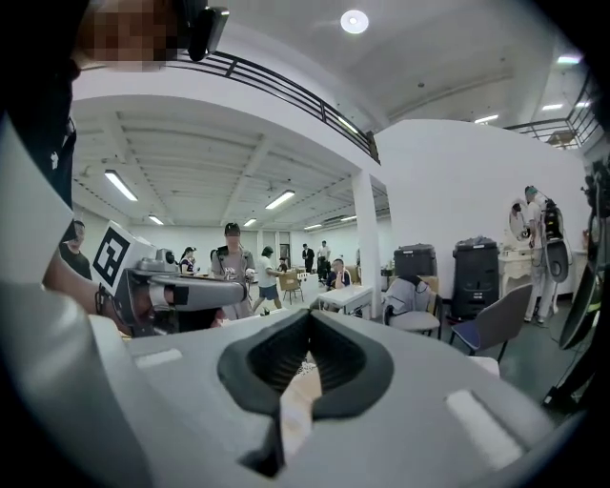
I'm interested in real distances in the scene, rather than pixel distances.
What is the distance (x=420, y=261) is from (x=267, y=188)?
3039 mm

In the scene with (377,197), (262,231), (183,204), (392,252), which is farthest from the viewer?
(262,231)

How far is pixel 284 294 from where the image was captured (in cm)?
380.5

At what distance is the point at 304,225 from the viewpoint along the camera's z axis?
5.493 m

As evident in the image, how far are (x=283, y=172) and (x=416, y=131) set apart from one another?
2741 mm

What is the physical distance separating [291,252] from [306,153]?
3.952 meters

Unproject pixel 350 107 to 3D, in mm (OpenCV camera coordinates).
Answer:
(1378, -4381, 3703)

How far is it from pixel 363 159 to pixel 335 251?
162.68 inches

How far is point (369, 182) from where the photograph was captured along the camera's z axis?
2.147 m

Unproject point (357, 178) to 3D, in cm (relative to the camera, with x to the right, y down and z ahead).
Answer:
(78.9, -94.9, 215.4)

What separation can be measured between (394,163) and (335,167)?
1.254 metres

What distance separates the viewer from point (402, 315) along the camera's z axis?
3.520 feet

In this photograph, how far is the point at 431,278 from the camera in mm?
1313

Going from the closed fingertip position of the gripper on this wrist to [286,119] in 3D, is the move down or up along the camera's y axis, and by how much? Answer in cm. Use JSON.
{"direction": "up", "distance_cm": 127.9}

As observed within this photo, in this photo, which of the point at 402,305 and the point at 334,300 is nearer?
the point at 402,305

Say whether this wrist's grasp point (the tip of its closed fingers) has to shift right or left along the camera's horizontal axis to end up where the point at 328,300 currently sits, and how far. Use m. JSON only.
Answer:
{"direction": "right", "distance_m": 0.248}

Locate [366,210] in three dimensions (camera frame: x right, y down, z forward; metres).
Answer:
(0.861, -0.404, 2.039)

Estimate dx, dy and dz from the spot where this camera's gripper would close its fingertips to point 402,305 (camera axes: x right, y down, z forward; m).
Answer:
(0.932, 0.628, 1.074)

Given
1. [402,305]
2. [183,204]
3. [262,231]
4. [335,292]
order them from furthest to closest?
1. [262,231]
2. [183,204]
3. [335,292]
4. [402,305]

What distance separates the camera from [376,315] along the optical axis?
185.8 centimetres

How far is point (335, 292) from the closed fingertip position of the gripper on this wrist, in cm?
202.0

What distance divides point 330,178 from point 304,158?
84.5 centimetres

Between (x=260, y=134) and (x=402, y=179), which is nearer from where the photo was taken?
(x=260, y=134)

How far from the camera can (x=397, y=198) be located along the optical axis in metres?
2.393

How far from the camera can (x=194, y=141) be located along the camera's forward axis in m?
1.296

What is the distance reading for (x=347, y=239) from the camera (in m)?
5.468

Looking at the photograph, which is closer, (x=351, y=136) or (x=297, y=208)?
(x=351, y=136)
